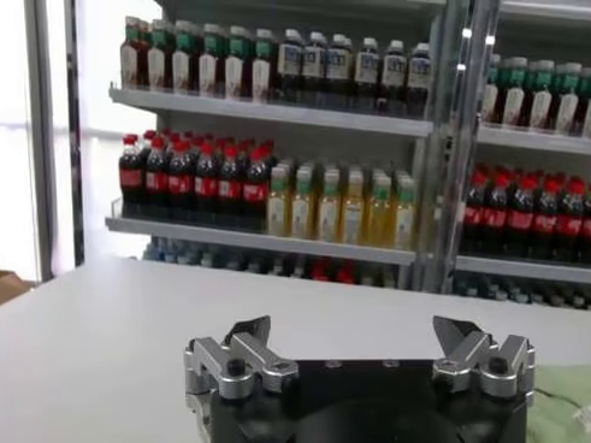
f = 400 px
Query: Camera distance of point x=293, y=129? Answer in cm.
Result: Depth: 140.5 cm.
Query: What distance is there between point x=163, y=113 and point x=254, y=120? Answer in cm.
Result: 33.7 cm or so.
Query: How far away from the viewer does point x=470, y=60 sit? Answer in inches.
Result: 35.0 in from the camera.
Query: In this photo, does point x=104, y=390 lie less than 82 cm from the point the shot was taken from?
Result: yes
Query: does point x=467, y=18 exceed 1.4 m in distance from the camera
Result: no
